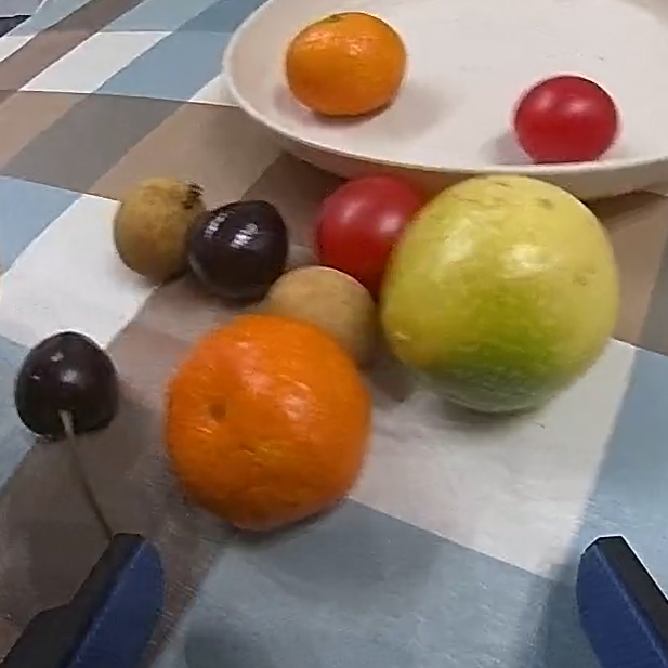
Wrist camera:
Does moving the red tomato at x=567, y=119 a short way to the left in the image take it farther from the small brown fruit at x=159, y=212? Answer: no
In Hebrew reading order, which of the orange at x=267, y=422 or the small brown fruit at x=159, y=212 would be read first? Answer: the orange
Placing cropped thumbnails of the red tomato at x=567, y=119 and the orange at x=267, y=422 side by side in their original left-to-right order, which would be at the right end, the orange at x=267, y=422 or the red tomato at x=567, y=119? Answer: the red tomato
